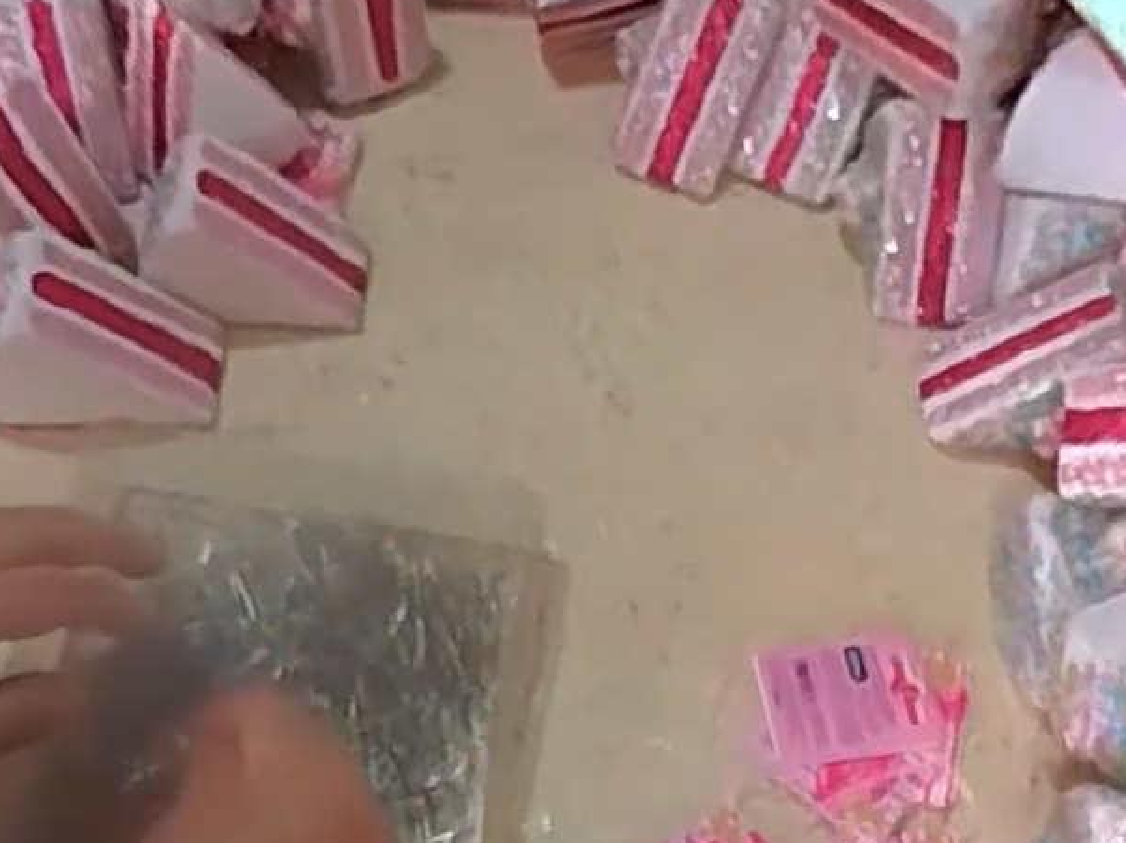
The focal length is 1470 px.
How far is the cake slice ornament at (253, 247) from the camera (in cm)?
59.7
